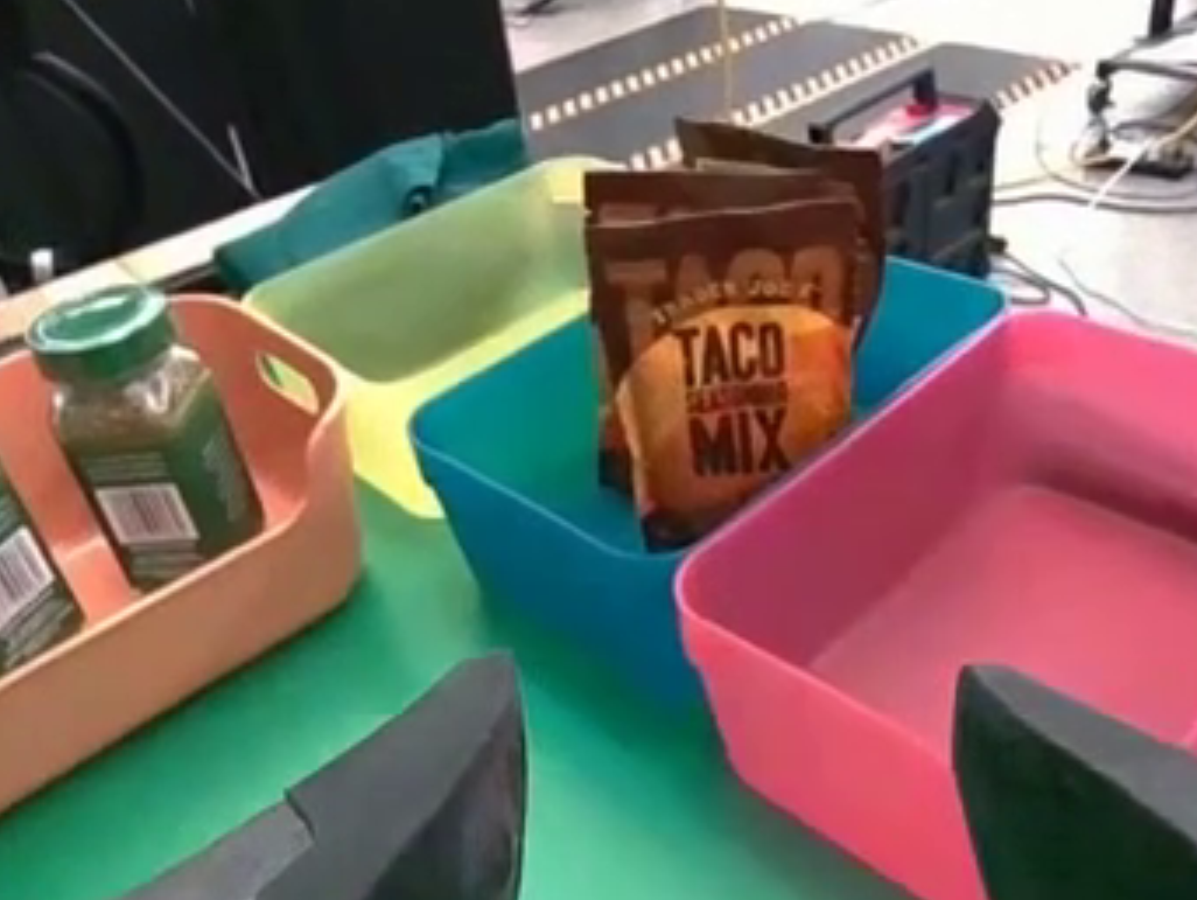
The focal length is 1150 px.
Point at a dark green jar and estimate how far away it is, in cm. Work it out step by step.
Location: (141, 421)
Edges: (72, 462), (219, 396)
Apparent span = √((219 − 72)² + (462 − 396)²) = 161 px
Actual span ≈ 5.1 cm
Distance = focal length × actual span / apparent span = 1150 × 5.1 / 161 = 36.4 cm
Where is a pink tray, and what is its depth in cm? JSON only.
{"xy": [1051, 527], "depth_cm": 39.4}
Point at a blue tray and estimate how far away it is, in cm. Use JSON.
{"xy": [544, 527], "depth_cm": 33.2}
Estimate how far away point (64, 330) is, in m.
0.356
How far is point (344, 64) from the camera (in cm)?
212.6
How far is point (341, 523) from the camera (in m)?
0.385
